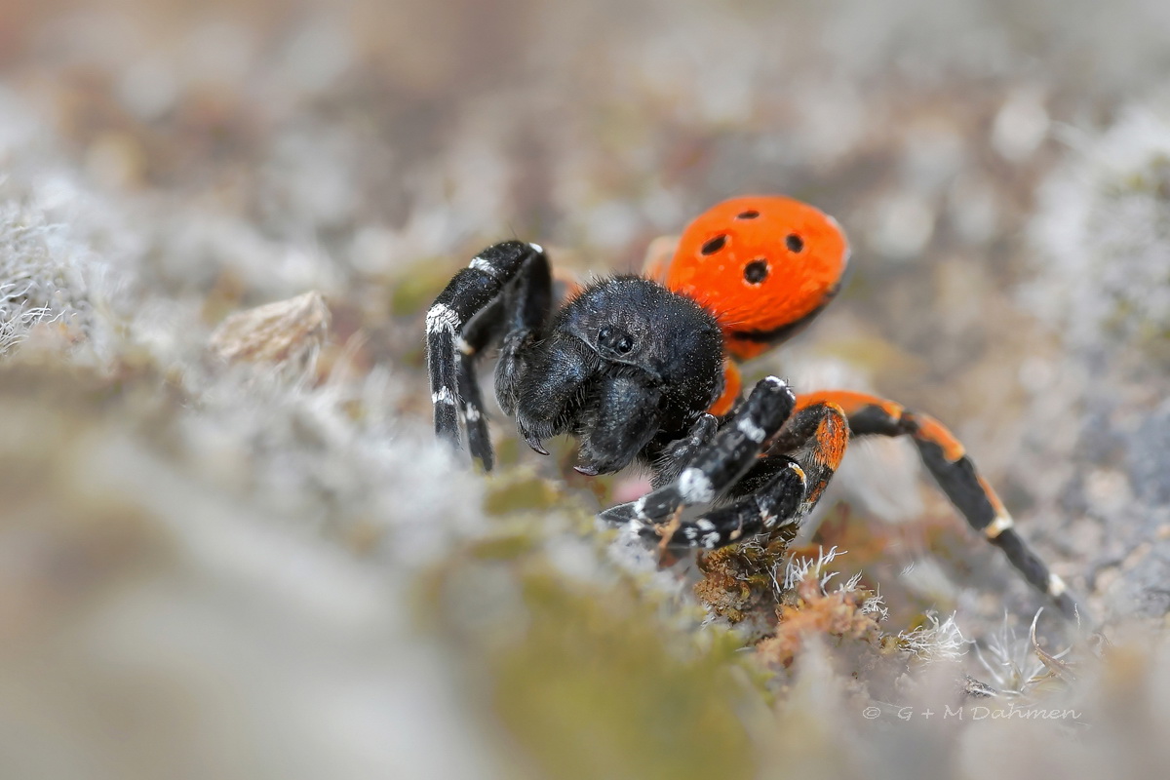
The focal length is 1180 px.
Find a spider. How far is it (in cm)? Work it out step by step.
Pixel: (688, 378)
Edge pixels: (435, 303), (1072, 598)
Apparent size = √((1072 - 435)² + (598 - 303)²) = 702 px
Real size ≈ 1.5 cm
Depth = focal length × real size / apparent size = 1180 × 1.5 / 702 = 2.5 cm
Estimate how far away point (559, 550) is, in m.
0.023
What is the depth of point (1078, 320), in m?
0.032
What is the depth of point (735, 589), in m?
0.024
